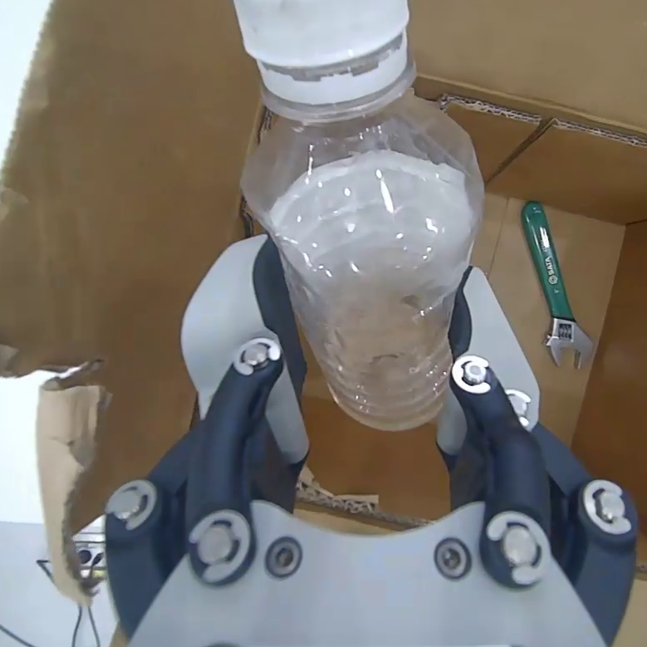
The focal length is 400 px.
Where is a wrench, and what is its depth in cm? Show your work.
Location: (565, 336)
Opposite edges: (521, 212), (578, 368)
Size in pixels = √((578 - 521)² + (368 - 212)²) = 166 px
Physical size ≈ 15.5 cm
Distance from the camera = focal length × physical size / size in pixels = 400 × 15.5 / 166 = 37.3 cm
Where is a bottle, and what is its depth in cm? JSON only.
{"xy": [362, 181], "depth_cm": 9.4}
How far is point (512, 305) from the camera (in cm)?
36.8
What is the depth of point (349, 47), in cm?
8.1
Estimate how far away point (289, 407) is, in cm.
9.5
